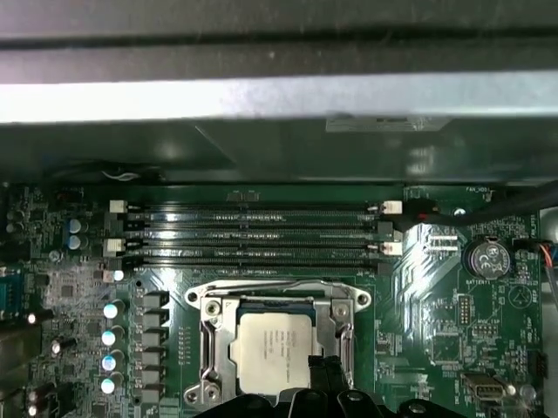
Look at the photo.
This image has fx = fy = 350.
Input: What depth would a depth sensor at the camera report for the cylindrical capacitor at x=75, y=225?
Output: From where the picture was taken, the cylindrical capacitor at x=75, y=225 is about 19.2 centimetres away.
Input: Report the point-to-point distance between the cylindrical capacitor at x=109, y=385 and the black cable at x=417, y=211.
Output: The actual distance between the cylindrical capacitor at x=109, y=385 and the black cable at x=417, y=211 is close to 18.8 centimetres.
